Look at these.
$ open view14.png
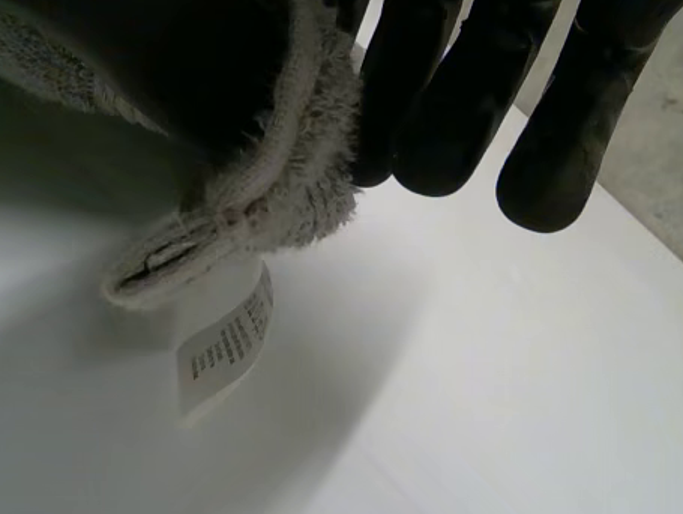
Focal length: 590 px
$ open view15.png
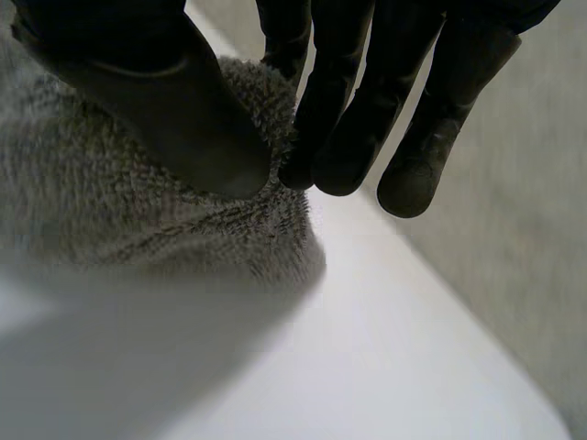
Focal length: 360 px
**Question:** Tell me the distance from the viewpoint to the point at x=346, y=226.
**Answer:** Approximately 50.8 cm.

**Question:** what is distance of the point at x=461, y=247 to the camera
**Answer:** Close to 57.9 cm.

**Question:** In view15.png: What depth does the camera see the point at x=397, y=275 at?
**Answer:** Estimated at 51.0 cm.

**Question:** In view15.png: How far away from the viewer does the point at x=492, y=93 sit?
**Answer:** It's 53.2 cm away.

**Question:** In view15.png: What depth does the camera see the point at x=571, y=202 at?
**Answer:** About 50.7 cm.

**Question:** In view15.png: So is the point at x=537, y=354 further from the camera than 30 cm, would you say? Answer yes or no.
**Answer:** yes

